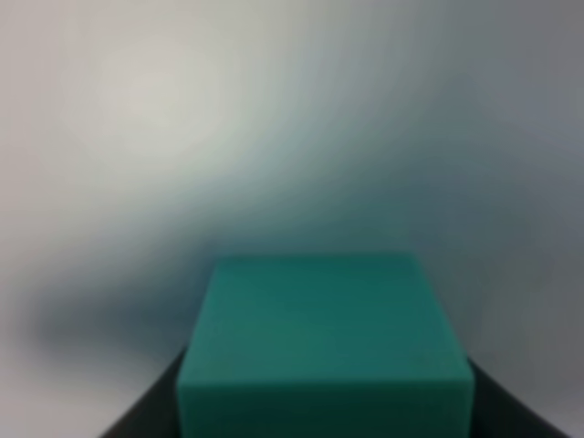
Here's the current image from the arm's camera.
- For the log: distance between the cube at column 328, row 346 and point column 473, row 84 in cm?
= 5.3
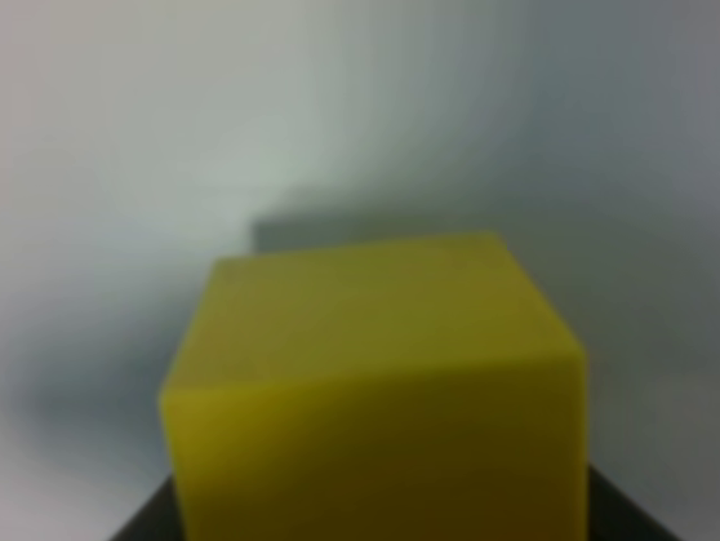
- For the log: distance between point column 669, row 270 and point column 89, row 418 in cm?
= 10.1
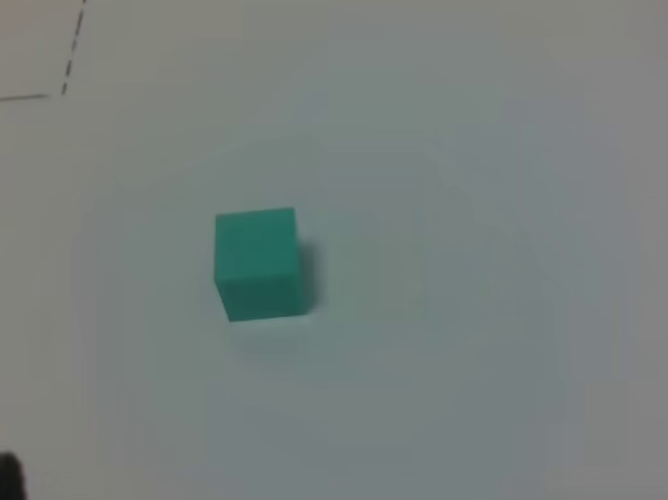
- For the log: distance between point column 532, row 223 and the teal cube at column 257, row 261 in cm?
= 15.2
